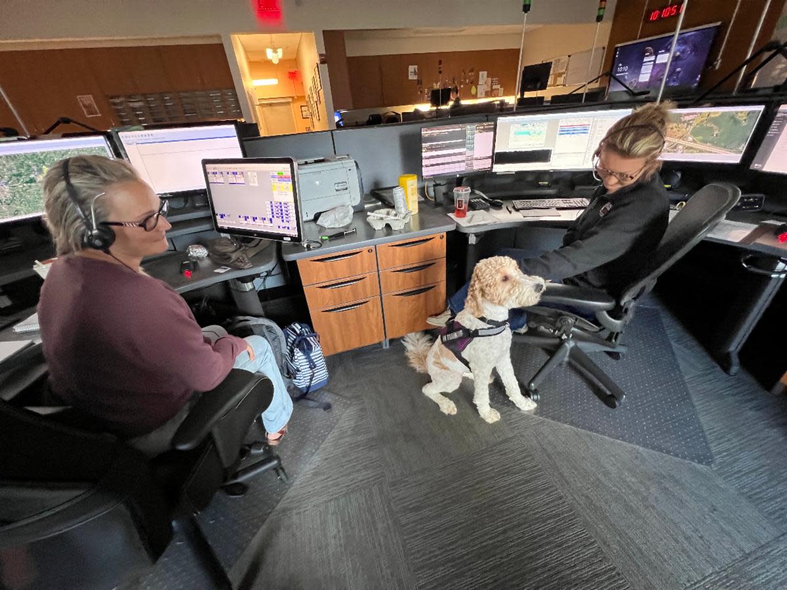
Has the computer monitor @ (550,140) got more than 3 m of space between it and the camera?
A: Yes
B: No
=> B
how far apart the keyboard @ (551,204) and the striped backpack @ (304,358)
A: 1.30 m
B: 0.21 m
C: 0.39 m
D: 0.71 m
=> A
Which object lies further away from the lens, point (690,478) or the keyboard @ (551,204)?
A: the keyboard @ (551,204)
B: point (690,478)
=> A
